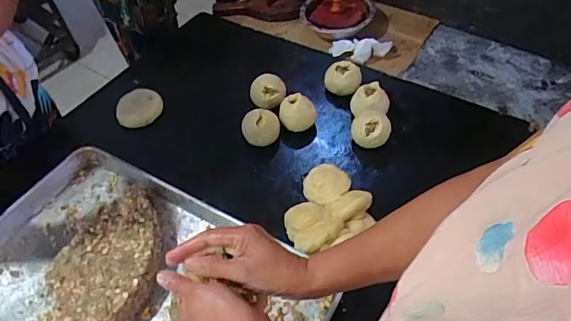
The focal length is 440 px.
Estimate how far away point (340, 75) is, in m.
0.95
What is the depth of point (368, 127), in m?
0.84
